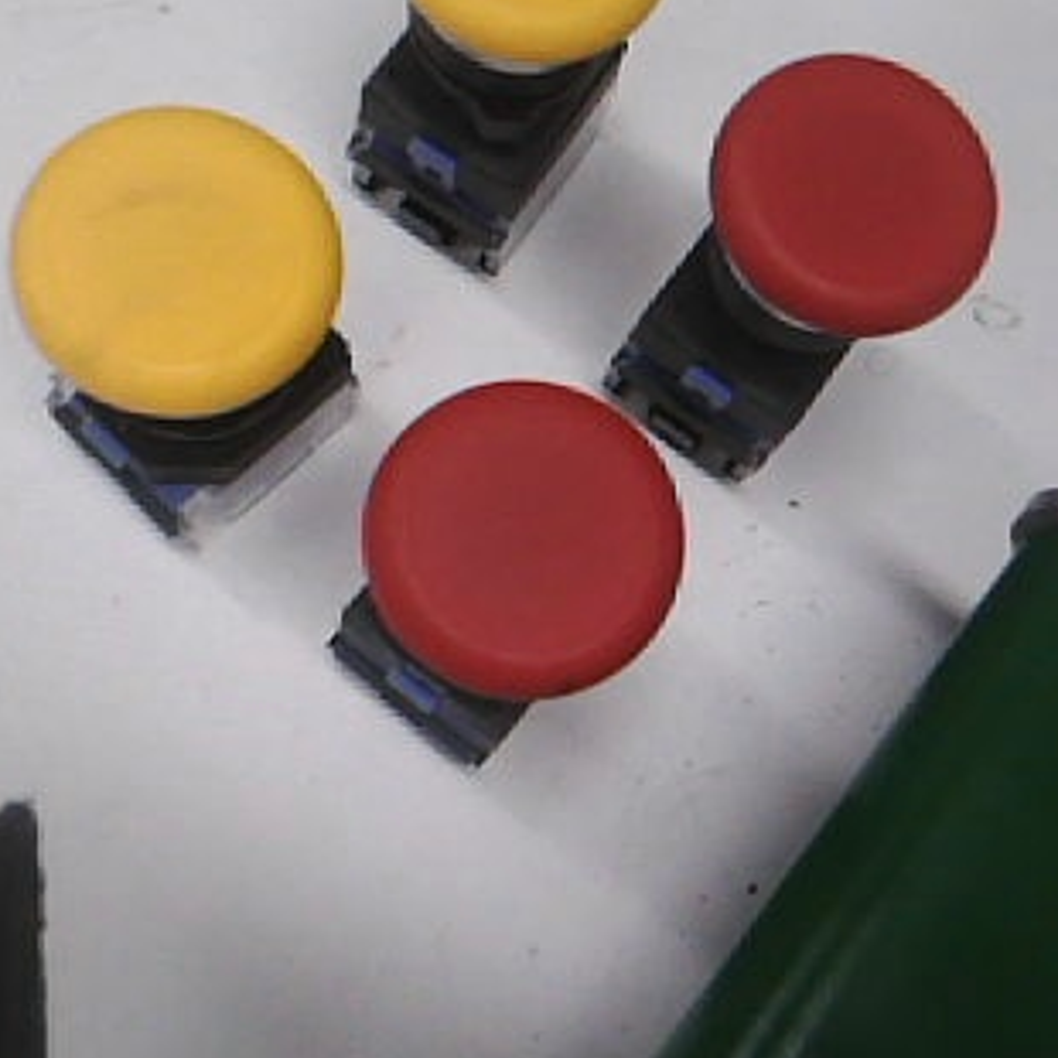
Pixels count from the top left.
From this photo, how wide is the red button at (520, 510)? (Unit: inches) approximately 1.5 inches
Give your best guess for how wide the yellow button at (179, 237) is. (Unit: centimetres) approximately 3.7 centimetres
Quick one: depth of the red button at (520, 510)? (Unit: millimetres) approximately 198 millimetres
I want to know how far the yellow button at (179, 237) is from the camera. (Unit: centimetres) approximately 19.9 centimetres
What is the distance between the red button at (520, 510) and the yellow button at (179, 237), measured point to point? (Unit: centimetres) approximately 5.2 centimetres
